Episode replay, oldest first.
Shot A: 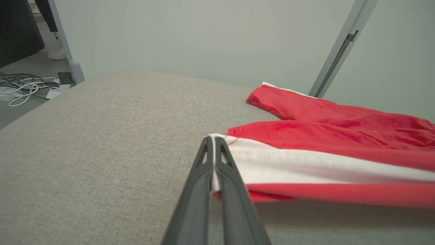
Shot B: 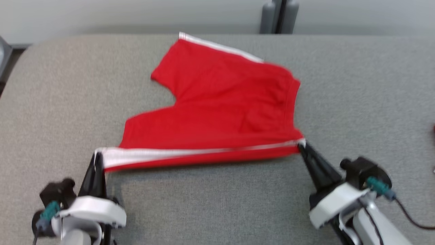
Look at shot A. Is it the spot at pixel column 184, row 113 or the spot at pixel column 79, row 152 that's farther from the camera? My answer is the spot at pixel column 184, row 113.
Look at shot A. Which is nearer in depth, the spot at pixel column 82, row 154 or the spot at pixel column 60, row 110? Closer: the spot at pixel column 82, row 154
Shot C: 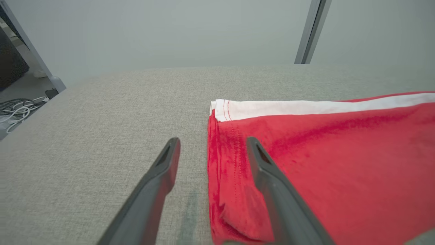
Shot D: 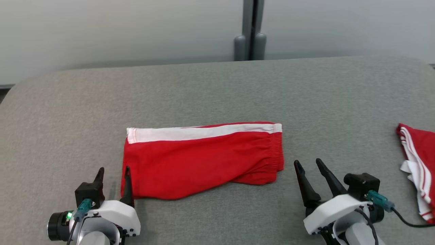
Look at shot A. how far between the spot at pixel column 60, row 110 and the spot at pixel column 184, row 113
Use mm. I get 180 millimeters.
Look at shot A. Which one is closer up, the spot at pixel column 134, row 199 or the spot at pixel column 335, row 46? Should be the spot at pixel column 134, row 199.
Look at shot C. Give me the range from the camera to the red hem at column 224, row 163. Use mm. It's 155 millimeters away.
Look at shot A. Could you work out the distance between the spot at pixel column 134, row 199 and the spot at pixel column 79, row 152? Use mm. 90 millimeters
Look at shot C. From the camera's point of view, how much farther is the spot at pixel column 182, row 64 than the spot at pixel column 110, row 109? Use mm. by 381 millimeters
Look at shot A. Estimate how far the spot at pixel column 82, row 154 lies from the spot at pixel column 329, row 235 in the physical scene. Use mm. approx 252 millimeters
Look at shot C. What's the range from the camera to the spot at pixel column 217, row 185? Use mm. 143 millimeters or so.
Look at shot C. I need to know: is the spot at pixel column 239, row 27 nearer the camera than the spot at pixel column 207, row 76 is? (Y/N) N
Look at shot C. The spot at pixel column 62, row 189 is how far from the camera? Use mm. It's about 154 millimeters away.
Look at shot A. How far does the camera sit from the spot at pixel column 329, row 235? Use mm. It's about 139 millimeters away.
